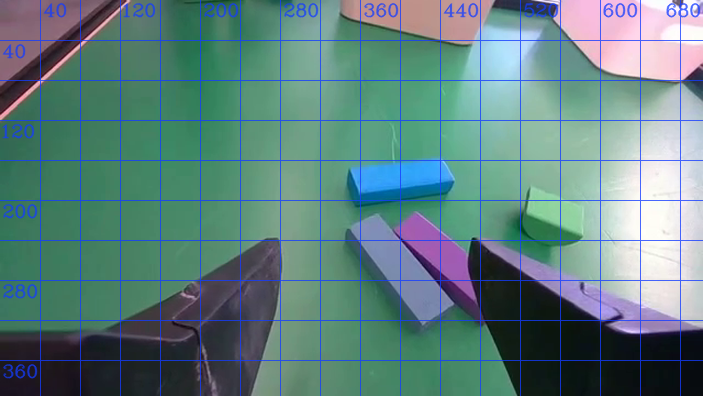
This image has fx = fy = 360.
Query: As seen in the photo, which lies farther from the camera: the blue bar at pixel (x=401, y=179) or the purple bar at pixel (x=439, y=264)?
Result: the blue bar
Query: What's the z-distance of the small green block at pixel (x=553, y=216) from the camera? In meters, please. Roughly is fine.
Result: 0.24 metres
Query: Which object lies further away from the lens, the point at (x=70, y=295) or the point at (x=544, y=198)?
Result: the point at (x=544, y=198)
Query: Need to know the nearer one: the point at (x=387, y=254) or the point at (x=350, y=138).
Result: the point at (x=387, y=254)
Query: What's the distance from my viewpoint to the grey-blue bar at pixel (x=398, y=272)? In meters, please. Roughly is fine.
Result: 0.21 metres
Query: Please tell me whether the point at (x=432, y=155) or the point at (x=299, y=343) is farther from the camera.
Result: the point at (x=432, y=155)
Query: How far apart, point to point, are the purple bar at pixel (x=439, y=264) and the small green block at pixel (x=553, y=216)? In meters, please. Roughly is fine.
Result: 0.09 metres
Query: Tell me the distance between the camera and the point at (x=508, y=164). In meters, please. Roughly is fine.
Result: 0.31 metres
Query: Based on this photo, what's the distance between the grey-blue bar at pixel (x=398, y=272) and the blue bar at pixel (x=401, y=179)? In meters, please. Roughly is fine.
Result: 0.08 metres
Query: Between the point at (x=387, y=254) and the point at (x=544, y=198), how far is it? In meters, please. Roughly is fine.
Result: 0.13 metres
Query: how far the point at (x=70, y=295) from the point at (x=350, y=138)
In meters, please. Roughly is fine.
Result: 0.21 metres
